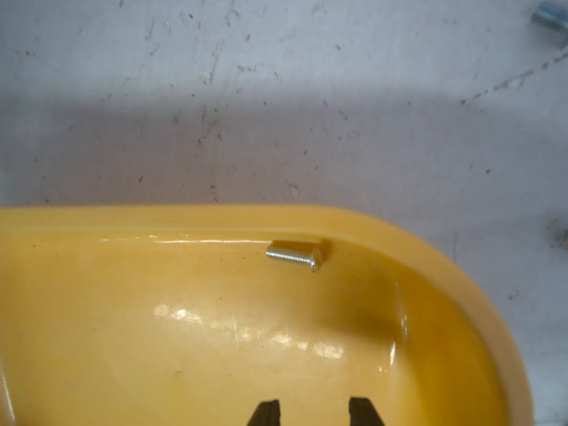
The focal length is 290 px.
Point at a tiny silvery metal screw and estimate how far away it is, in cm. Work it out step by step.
Position in the image: (297, 256)
Endpoints: (270, 245), (322, 262)
Apparent span = √((322 − 270)² + (262 − 245)²) = 55 px
Real span ≈ 2.3 cm
Depth = focal length × real span ÷ apparent span = 290 × 2.3 ÷ 55 = 12.1 cm
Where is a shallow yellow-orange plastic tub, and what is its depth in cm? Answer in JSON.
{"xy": [104, 332], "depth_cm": 14.8}
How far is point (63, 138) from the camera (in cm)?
13.4
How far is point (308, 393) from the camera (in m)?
0.141
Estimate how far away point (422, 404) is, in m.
0.133
